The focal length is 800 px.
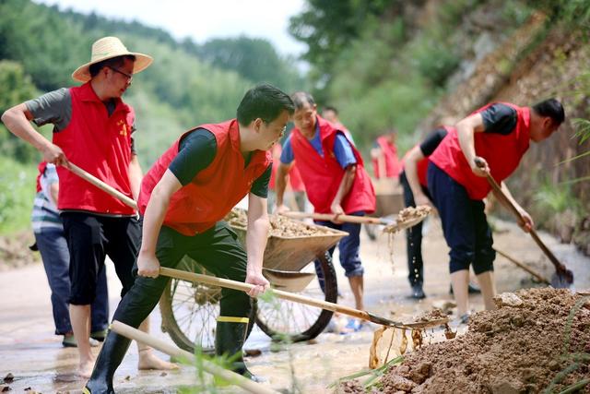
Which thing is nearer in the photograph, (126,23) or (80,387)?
(80,387)

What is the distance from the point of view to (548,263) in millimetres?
7879

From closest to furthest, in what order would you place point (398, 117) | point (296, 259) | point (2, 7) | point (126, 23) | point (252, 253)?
1. point (252, 253)
2. point (296, 259)
3. point (398, 117)
4. point (2, 7)
5. point (126, 23)

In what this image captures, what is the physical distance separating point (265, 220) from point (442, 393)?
1266mm

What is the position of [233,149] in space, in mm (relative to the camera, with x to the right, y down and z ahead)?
(-291, -228, 3799)

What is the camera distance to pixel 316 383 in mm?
4199

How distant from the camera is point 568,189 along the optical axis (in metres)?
8.54

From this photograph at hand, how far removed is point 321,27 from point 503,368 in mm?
32956

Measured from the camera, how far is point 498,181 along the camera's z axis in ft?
19.4

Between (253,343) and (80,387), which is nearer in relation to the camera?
(80,387)

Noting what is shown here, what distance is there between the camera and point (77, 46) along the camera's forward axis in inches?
1335

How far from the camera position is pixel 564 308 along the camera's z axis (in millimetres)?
4000

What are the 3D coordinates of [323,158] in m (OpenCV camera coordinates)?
(0.23, -0.31, 6.42)

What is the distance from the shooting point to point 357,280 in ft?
20.6

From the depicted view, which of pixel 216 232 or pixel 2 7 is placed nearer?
pixel 216 232

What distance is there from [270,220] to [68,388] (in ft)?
5.81

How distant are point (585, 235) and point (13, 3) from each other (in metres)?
27.4

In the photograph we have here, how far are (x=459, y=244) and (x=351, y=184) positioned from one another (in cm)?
108

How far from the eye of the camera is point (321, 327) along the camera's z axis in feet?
18.1

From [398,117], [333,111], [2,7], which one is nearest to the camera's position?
[333,111]

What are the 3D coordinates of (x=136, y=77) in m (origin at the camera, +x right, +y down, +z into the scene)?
(-11.23, -8.44, 56.78)

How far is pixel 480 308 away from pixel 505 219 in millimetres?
6255

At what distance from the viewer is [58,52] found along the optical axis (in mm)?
31484
